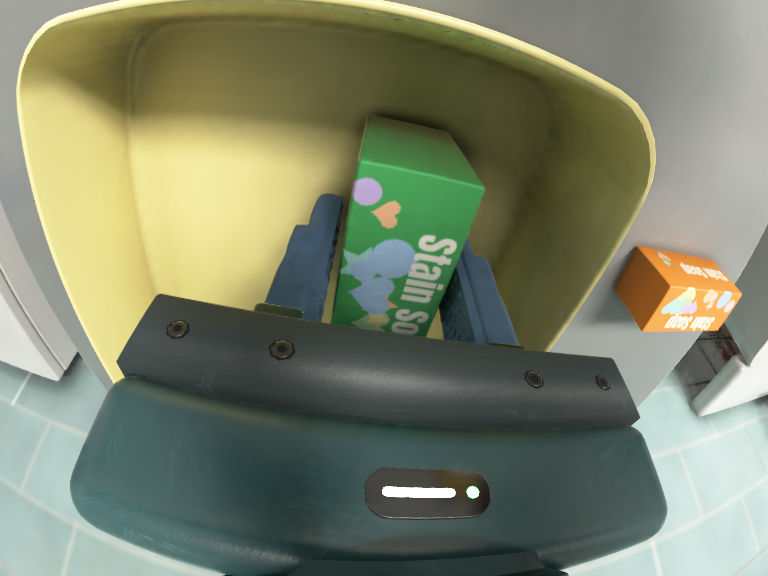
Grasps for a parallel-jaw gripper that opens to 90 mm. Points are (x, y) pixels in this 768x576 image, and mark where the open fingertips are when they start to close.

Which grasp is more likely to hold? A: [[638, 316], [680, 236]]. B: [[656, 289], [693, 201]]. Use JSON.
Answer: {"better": "A", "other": "finger_hits_object"}

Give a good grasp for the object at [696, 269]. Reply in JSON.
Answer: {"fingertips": [[627, 320], [667, 229]]}

